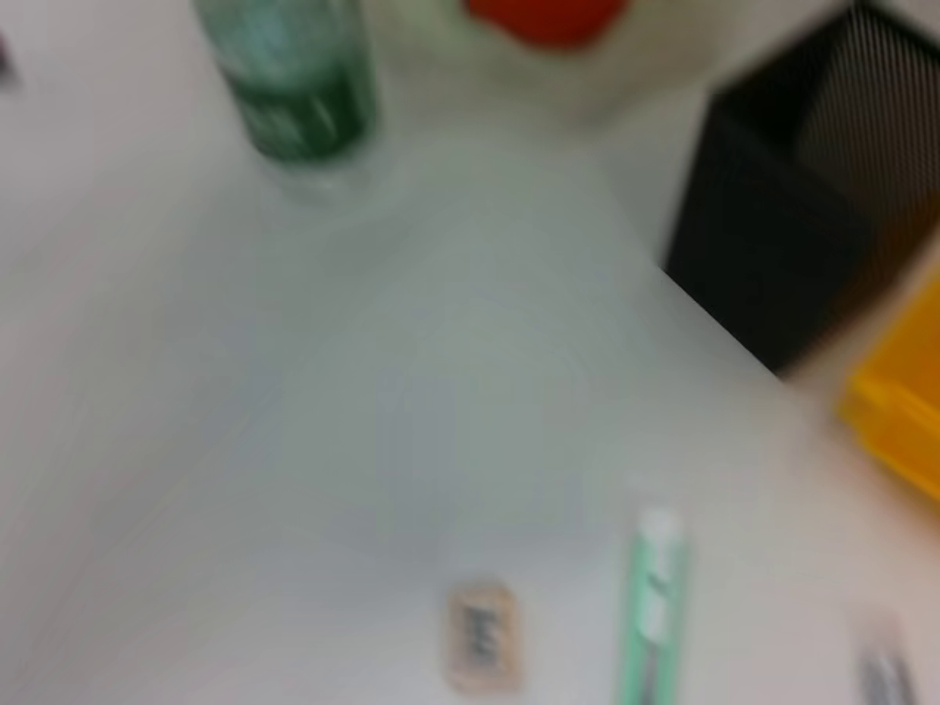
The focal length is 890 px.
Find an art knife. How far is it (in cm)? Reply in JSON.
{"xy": [646, 602], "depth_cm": 31.4}
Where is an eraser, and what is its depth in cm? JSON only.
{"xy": [483, 636], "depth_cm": 31.0}
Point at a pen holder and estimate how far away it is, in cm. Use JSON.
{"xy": [793, 237], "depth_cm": 29.1}
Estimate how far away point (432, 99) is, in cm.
41.2
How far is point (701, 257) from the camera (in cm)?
34.0
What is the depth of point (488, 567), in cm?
32.0
